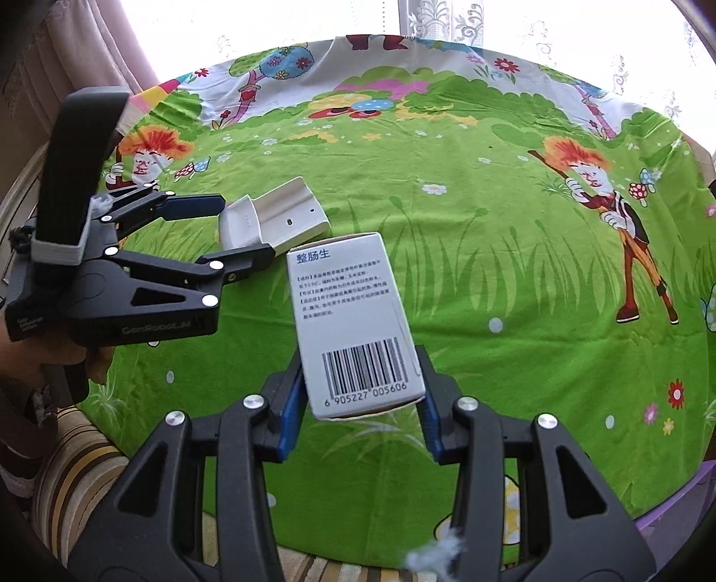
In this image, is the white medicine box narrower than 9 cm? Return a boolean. true
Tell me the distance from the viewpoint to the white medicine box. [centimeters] 10.1 cm
